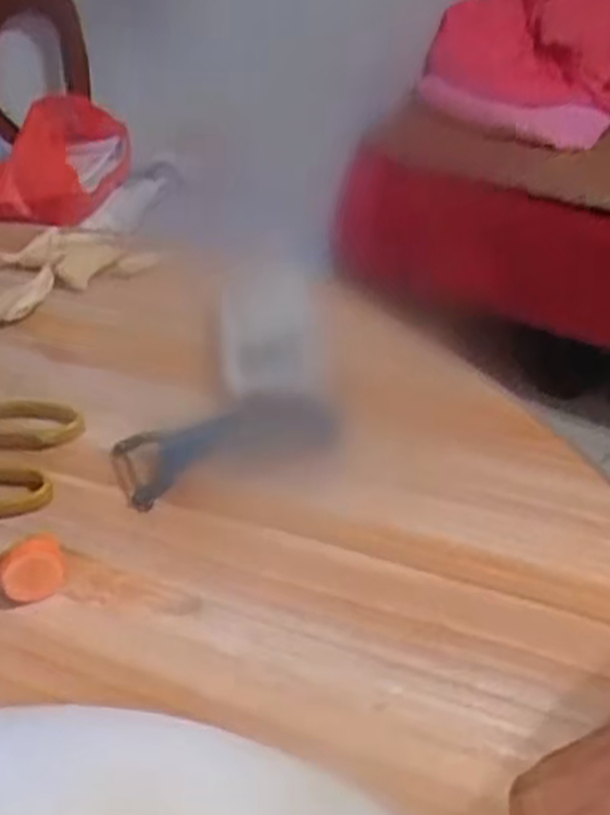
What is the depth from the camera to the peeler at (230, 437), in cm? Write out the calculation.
Opposite edges: (129, 493), (339, 420)
Physical size across the view: about 14.2 cm
Size in pixels = sqrt((339 - 129)^2 + (493 - 420)^2) = 222 px
Focal length: about 960 px
Depth = focal length * physical size / size in pixels = 960 * 14.2 / 222 = 61.4 cm
